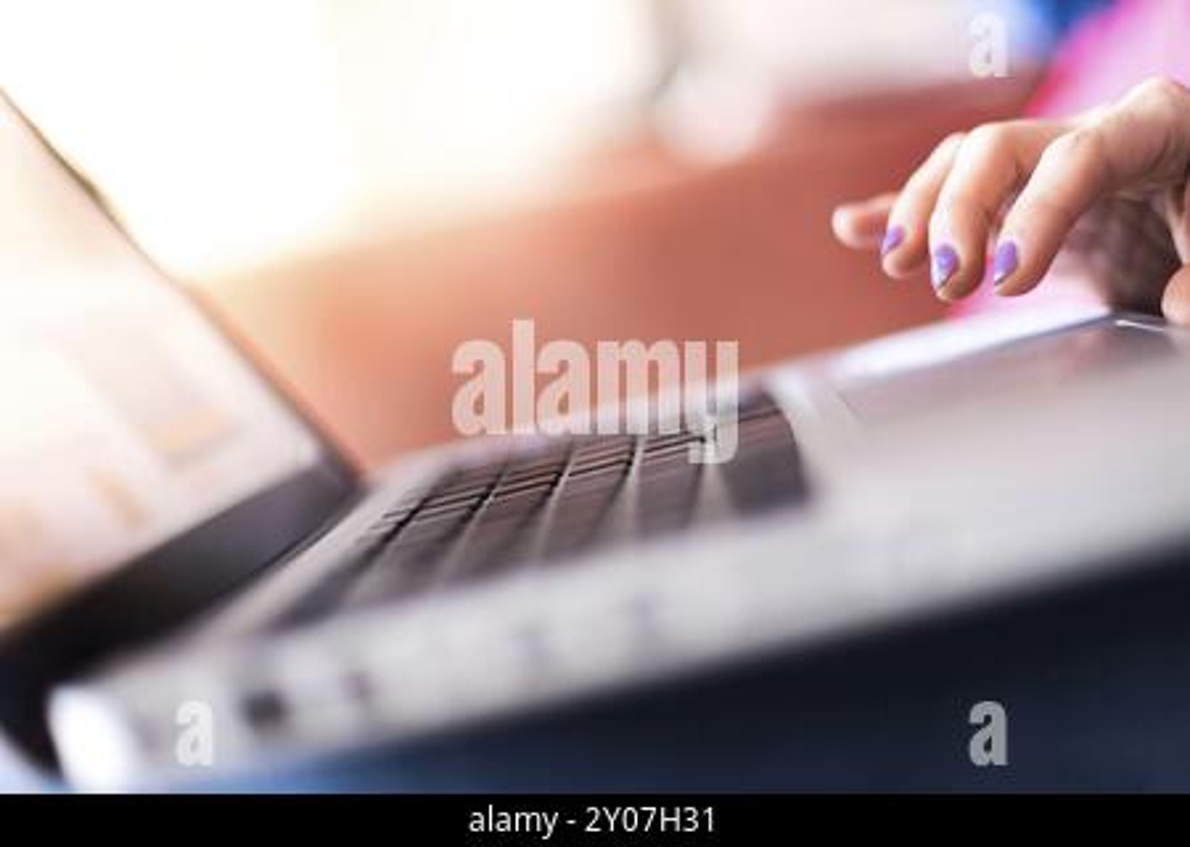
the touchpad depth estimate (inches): 15
